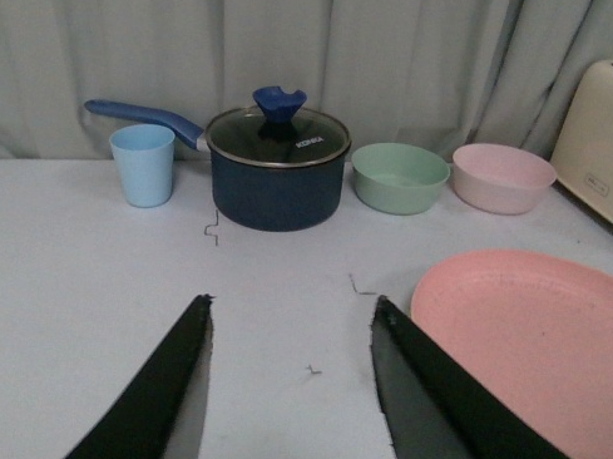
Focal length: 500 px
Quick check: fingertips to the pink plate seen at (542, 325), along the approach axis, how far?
24 cm
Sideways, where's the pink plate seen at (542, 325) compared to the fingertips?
right: 26 cm
